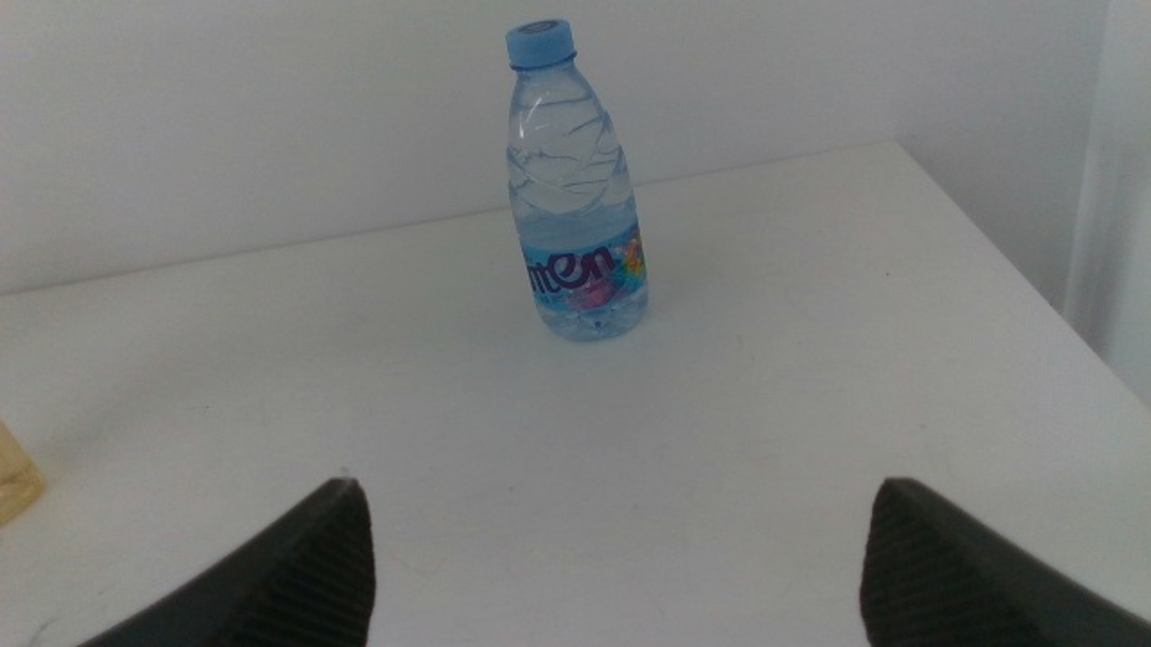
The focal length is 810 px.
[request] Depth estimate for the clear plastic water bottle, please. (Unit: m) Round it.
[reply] 0.41 m
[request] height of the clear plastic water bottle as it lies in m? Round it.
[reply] 0.17 m
